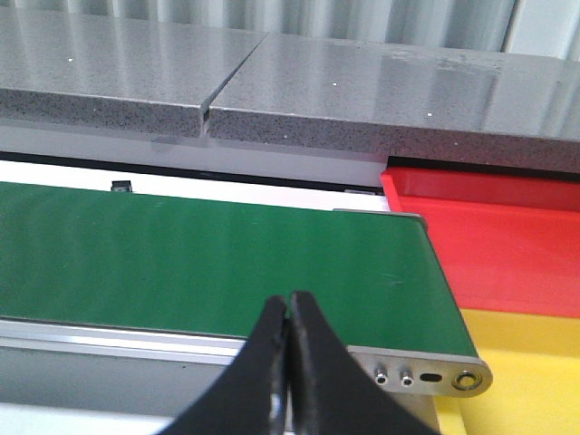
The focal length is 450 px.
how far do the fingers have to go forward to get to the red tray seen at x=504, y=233 36 centimeters
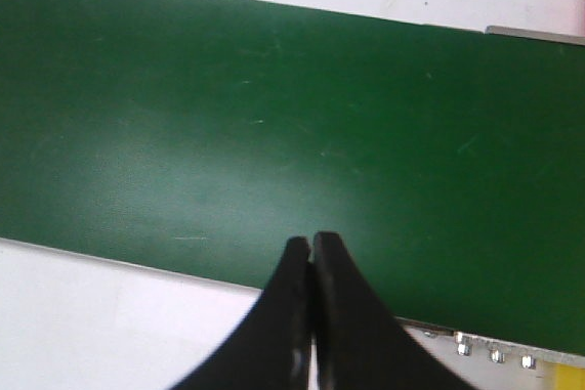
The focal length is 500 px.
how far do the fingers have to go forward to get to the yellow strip 10 centimeters
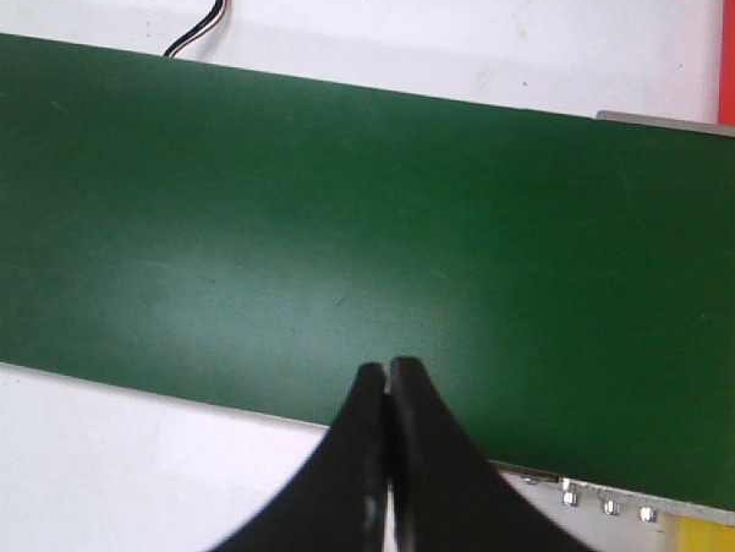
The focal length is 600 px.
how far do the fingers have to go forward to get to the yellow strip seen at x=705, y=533 10 centimeters
